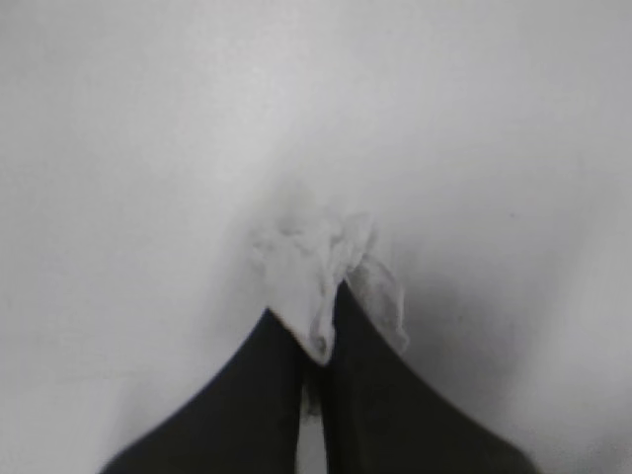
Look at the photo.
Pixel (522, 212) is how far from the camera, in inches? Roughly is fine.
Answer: 5 in
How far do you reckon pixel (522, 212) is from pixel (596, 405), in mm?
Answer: 52 mm
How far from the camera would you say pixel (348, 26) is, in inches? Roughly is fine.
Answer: 5 in
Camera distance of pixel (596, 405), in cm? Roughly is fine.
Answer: 12 cm
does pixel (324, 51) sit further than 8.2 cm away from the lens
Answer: yes
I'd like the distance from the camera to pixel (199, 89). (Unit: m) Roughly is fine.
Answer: 0.12 m
